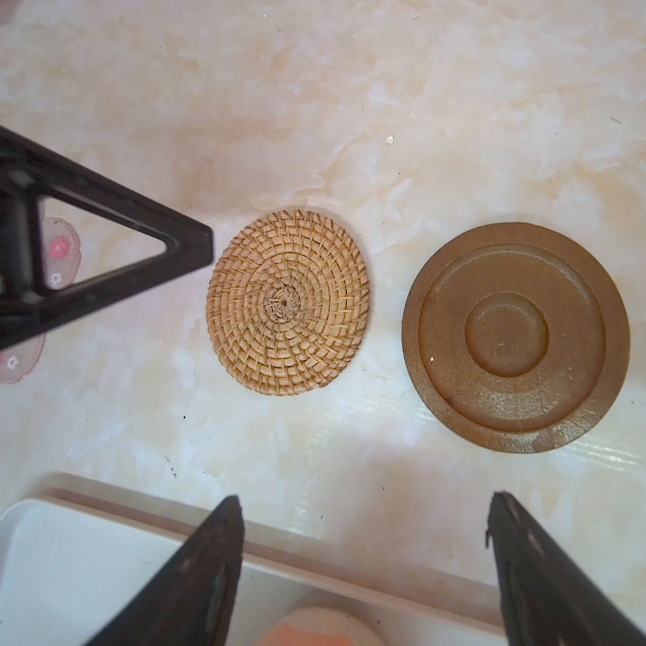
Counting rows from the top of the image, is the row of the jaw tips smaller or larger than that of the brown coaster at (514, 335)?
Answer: larger
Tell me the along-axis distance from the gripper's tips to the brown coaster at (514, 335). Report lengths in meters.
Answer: 0.100 meters
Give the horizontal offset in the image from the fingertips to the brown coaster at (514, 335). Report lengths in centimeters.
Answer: 7.7 centimeters right
